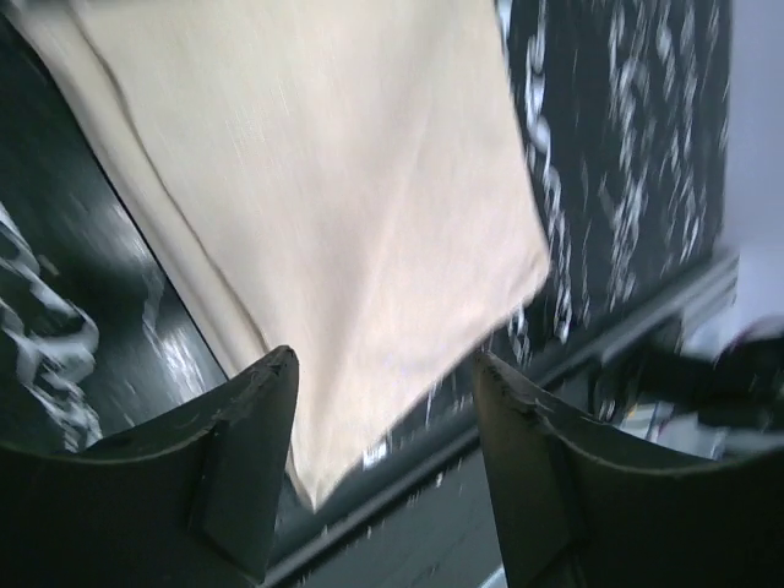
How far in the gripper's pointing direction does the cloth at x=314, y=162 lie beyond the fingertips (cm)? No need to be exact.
Around 12 cm to go.
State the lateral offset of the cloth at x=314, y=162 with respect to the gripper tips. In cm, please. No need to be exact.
For the cloth at x=314, y=162: 4 cm to the left.
